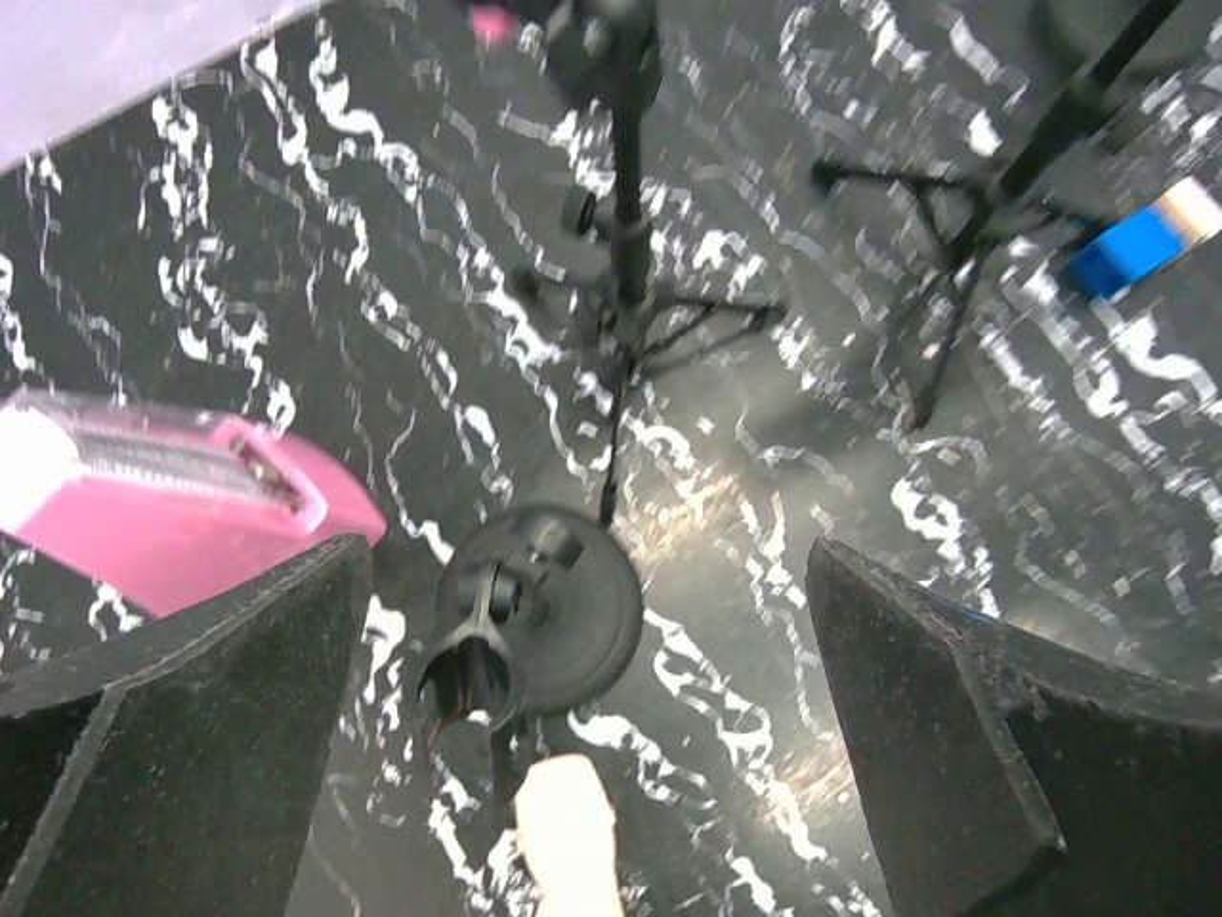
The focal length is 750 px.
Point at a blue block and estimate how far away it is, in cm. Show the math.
Position in the image: (1138, 243)
Edges: (1110, 230), (1138, 278)
Size in the image = sqrt((1138 - 1110)**2 + (278 - 230)**2) = 56 px
True size ~ 3.1 cm
Depth = focal length * true size / size in the image = 750 * 3.1 / 56 = 41.5 cm
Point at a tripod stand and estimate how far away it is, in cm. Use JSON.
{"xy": [604, 42], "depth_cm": 19.5}
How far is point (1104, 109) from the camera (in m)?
0.300
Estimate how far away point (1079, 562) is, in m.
0.412
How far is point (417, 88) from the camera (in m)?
0.509
